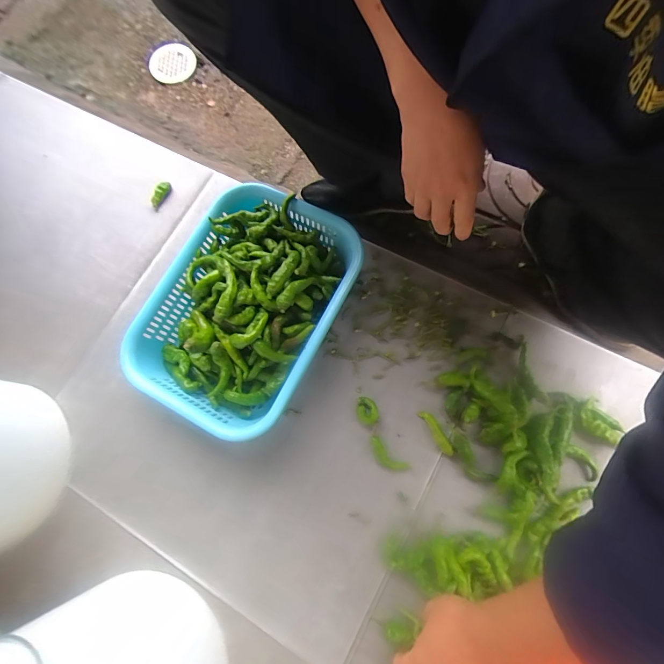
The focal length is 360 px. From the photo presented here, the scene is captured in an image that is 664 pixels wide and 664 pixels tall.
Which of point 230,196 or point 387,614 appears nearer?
point 387,614

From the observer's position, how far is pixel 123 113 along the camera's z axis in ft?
2.440

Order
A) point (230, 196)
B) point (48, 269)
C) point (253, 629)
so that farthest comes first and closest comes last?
1. point (48, 269)
2. point (230, 196)
3. point (253, 629)

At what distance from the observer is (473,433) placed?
1.646ft

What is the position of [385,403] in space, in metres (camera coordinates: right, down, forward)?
(0.082, 0.109, 0.548)

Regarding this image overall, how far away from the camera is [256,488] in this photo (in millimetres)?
522

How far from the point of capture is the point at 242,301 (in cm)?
50.2

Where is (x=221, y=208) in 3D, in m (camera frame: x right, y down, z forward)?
(-0.170, -0.190, 0.548)

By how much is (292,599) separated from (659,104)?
0.593 m

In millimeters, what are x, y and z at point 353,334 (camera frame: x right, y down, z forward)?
(35, 4, 581)

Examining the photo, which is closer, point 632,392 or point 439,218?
point 439,218

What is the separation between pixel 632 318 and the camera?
0.399 metres

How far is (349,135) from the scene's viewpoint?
1.628 feet

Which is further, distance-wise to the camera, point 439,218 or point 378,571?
point 378,571

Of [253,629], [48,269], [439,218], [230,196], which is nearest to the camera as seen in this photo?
[439,218]

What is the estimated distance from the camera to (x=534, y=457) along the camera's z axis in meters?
0.494

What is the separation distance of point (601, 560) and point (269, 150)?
2.567ft

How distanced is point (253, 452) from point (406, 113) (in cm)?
47.5

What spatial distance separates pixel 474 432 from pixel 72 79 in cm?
103.1

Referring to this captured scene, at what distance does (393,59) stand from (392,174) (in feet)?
0.923

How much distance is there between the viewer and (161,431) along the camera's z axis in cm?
54.9

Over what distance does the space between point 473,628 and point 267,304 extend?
434 millimetres

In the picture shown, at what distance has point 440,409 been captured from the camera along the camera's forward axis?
20.72 inches
